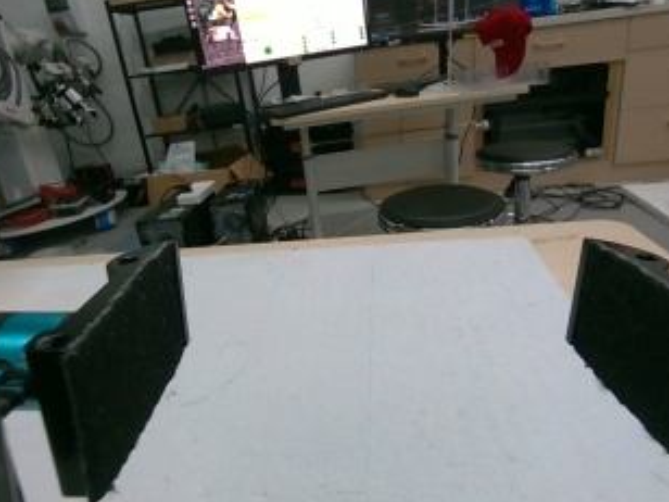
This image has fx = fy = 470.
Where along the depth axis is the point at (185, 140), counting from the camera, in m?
3.107 m from the camera.
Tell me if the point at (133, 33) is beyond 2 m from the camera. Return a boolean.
True
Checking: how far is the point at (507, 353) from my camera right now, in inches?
It's roughly 10.1 in from the lens.
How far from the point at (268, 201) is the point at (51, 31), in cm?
Looks like 185.0 cm.
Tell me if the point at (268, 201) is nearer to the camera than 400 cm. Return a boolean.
True
